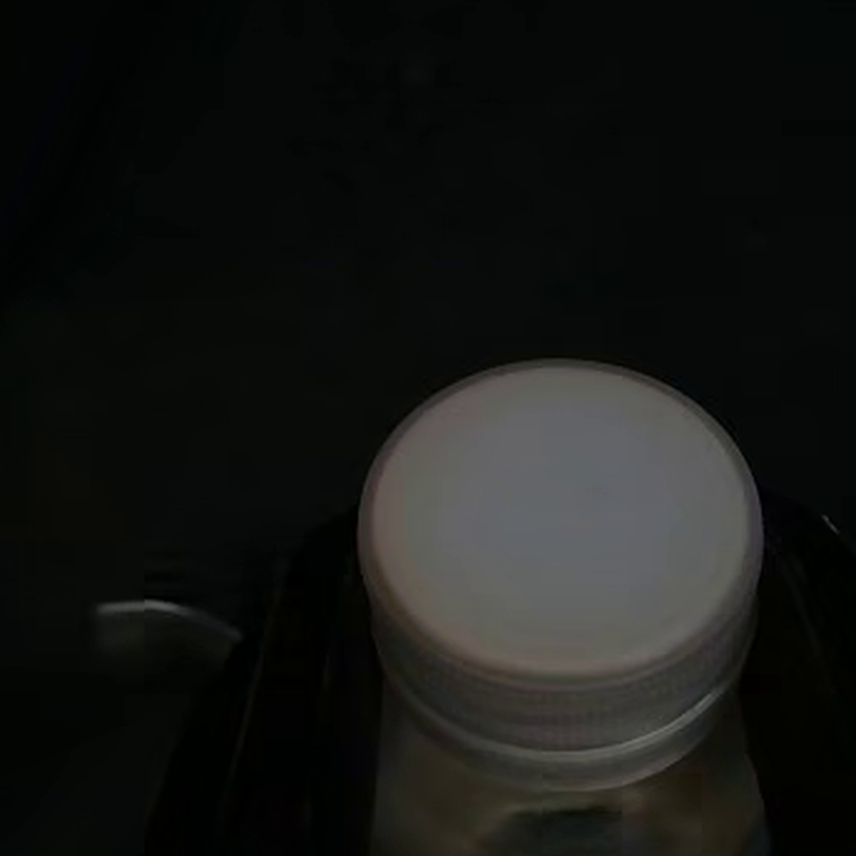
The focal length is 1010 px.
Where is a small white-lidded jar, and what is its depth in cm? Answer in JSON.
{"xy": [558, 521], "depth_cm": 8.1}
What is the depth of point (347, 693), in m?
0.074
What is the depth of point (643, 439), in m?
0.087
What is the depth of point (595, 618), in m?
0.074
